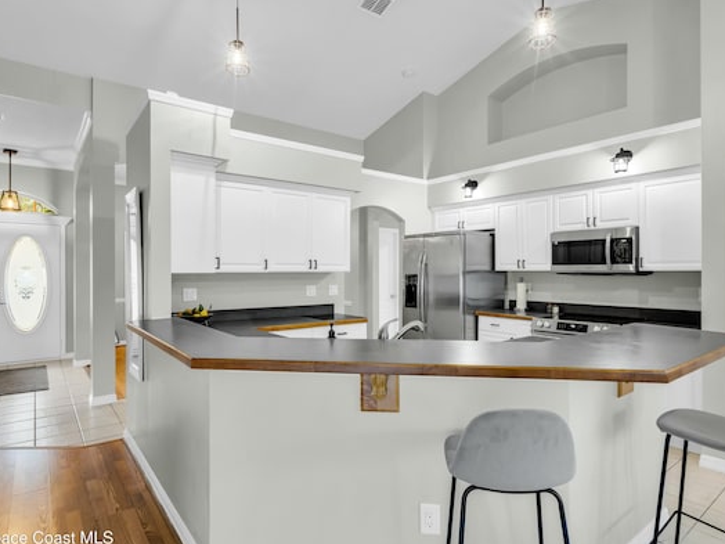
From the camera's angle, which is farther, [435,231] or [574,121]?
[435,231]

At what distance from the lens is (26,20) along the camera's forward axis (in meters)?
3.56

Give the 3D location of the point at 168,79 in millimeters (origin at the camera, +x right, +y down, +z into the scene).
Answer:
(-1908, -1891, 4392)

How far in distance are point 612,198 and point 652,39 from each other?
140 cm

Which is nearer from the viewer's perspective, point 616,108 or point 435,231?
point 616,108

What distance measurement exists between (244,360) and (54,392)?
456 centimetres

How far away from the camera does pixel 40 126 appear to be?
4891 mm

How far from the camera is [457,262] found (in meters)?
4.90

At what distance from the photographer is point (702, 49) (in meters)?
3.08

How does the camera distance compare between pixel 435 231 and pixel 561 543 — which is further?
pixel 435 231

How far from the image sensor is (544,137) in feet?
15.2

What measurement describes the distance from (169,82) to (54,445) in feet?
11.1

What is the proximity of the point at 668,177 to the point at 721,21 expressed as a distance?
1.16 metres

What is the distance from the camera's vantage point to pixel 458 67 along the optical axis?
17.4 ft

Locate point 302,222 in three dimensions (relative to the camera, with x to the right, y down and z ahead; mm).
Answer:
(-595, -496, 4427)

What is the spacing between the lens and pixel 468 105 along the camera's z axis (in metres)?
5.41

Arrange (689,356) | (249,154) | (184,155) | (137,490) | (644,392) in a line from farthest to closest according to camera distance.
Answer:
(249,154)
(184,155)
(137,490)
(644,392)
(689,356)

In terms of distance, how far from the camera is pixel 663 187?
3.71 metres

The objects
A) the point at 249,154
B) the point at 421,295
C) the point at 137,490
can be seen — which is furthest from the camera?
the point at 421,295

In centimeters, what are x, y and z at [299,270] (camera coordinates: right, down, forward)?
(-62, -1, 440)

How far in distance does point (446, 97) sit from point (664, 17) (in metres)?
2.45

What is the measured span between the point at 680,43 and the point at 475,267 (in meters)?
2.66

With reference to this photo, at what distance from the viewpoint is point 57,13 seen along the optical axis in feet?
11.6
